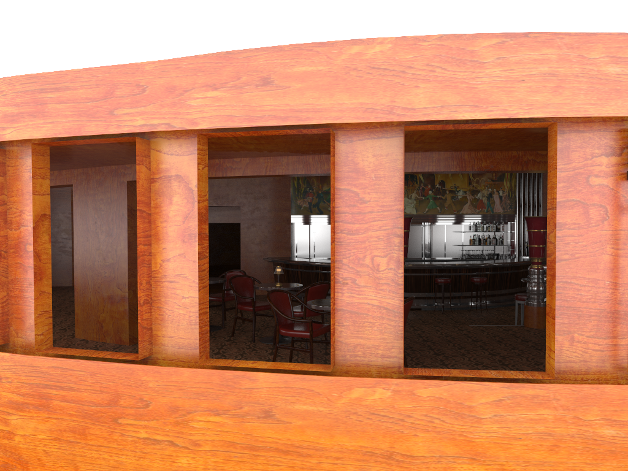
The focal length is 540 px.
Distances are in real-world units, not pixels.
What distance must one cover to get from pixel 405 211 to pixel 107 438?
491 inches

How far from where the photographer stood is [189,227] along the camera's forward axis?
357 centimetres

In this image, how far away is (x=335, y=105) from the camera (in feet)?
10.2

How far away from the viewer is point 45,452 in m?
3.69

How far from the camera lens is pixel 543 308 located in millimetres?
7858

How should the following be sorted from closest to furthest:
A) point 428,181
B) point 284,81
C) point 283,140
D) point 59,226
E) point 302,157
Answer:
point 284,81
point 283,140
point 302,157
point 59,226
point 428,181

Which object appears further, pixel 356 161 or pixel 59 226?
pixel 59 226

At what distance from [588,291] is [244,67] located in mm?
2414

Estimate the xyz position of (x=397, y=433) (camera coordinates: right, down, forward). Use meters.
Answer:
(0.48, 1.10, 3.12)

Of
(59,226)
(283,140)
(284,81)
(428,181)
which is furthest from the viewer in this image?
(428,181)

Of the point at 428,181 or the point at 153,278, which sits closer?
the point at 153,278

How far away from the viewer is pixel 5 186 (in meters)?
4.02

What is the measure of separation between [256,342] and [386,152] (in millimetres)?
4254

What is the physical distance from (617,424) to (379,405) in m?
1.30

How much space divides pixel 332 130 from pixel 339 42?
3.04m

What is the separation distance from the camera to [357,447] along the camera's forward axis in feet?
10.3

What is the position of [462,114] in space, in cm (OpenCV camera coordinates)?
(82, -71, 302)

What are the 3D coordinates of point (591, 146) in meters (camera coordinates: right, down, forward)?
(1.61, -0.56, 3.16)

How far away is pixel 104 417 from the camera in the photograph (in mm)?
3536

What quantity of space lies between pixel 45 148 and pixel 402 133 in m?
2.50

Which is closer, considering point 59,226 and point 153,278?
point 153,278

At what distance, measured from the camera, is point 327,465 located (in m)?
3.18

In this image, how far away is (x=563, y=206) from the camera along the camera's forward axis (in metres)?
3.18
